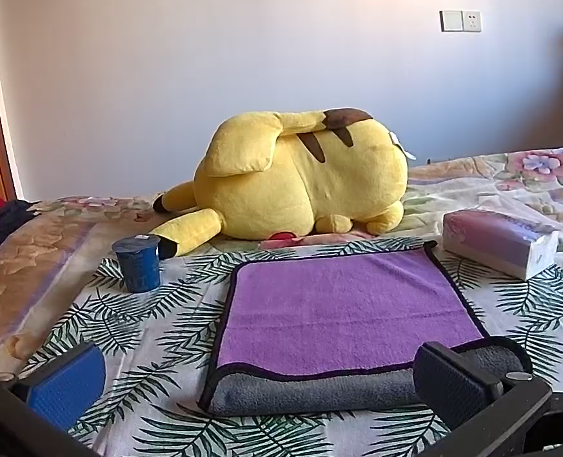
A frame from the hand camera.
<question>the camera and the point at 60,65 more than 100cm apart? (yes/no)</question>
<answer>yes</answer>
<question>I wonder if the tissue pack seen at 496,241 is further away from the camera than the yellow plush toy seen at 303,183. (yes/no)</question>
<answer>no</answer>
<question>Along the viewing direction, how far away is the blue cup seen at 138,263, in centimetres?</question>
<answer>62.8cm</answer>
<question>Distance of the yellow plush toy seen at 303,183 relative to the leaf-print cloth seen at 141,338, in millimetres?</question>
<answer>420mm</answer>
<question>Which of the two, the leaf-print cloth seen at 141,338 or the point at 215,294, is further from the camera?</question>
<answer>the point at 215,294</answer>
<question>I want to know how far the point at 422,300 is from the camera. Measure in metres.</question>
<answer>0.552m</answer>
